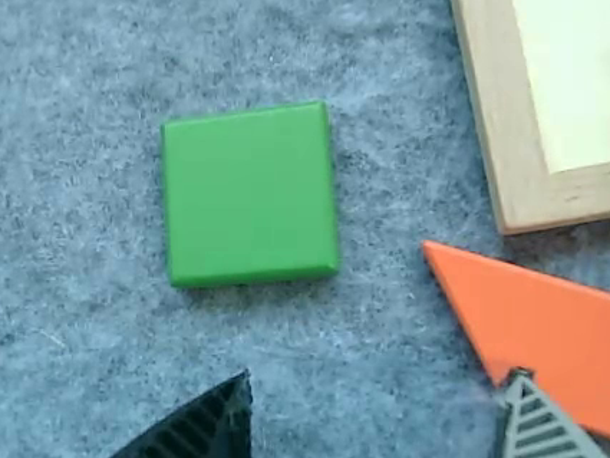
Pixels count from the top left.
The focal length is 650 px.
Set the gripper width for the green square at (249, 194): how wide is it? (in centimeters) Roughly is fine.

About 3 cm.

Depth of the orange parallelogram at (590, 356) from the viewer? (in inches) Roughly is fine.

About 5 in.

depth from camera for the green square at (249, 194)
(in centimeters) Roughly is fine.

About 13 cm.

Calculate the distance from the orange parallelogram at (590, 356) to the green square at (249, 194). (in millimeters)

About 70 mm.

